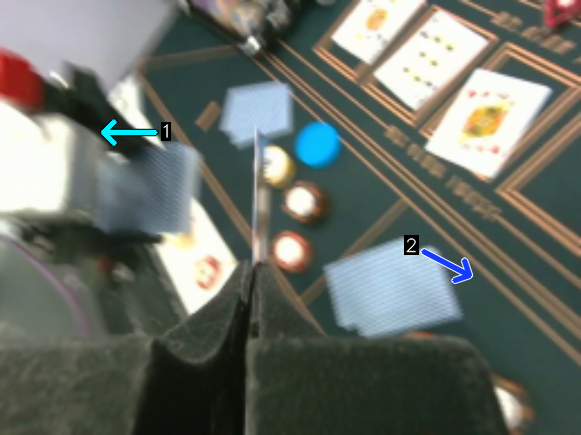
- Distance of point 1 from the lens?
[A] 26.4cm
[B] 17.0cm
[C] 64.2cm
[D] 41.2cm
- A
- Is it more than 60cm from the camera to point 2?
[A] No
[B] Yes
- A
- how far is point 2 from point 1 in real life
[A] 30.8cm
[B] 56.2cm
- A
